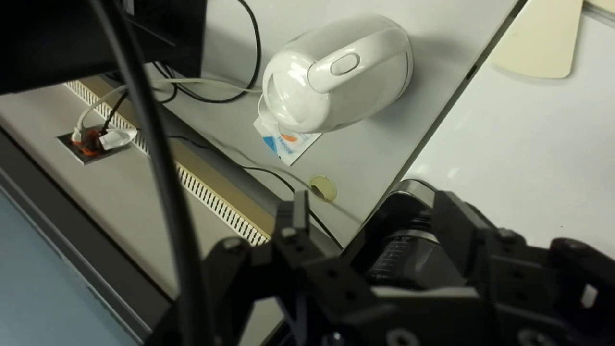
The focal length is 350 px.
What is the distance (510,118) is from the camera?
1.324 feet

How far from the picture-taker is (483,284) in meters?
0.111

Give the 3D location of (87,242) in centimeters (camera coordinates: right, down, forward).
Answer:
(-43.8, 13.6, 70.0)

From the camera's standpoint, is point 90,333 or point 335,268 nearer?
point 335,268

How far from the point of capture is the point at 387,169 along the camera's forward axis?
0.683 metres

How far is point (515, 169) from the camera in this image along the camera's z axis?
41.9 centimetres

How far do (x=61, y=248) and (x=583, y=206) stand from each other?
852 mm

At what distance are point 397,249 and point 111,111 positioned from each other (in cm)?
82.2

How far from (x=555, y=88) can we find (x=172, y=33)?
81.1 centimetres

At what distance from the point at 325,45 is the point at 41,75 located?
0.369m

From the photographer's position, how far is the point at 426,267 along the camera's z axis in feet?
1.309

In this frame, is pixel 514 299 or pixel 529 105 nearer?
pixel 514 299

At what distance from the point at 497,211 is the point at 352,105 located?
233 mm

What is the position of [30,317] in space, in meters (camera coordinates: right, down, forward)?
(-0.528, 0.274, 0.673)

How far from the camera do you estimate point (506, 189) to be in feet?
1.419

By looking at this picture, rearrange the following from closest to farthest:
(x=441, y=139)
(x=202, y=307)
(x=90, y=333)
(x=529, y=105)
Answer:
(x=202, y=307) < (x=529, y=105) < (x=441, y=139) < (x=90, y=333)

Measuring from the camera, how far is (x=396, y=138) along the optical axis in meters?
0.647

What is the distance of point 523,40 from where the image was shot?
0.363 m

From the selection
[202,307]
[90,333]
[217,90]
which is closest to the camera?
[202,307]

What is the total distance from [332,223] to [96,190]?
0.542 m

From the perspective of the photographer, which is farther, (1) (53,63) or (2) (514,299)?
(1) (53,63)

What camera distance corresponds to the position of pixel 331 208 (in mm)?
792

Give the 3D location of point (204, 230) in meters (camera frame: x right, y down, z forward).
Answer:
(-0.235, 0.128, 0.800)
